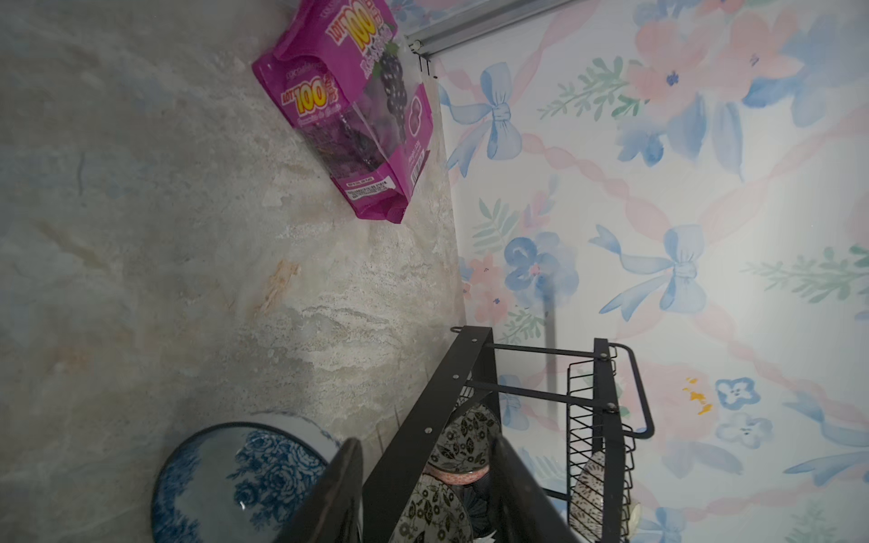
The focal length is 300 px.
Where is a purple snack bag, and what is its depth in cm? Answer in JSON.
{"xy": [339, 85], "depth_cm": 21.4}
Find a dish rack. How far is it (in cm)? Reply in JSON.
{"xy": [523, 515], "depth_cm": 6.5}
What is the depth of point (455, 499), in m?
0.323
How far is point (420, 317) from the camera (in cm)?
43.6
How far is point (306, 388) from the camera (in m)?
0.258
